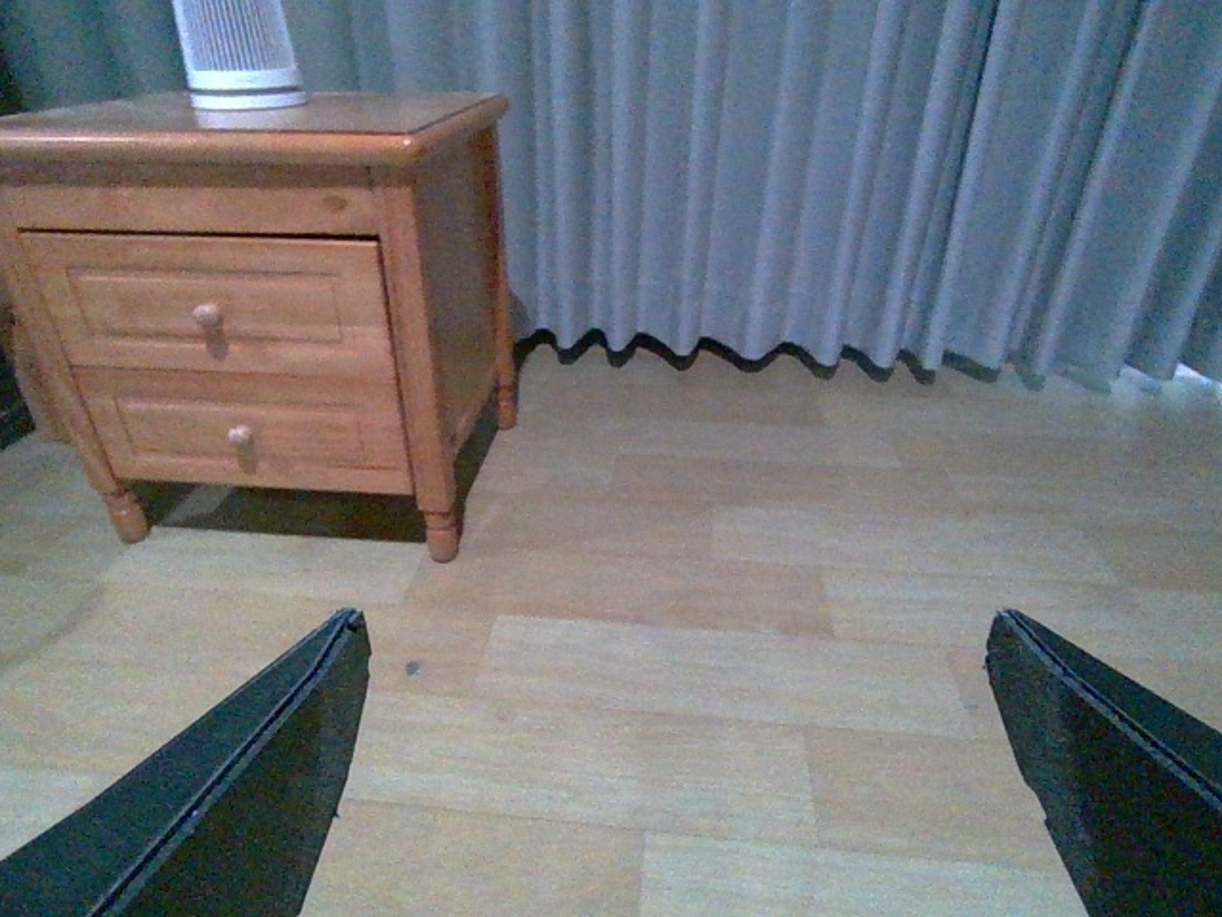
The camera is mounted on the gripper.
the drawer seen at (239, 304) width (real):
14cm
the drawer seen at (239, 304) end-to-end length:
36cm
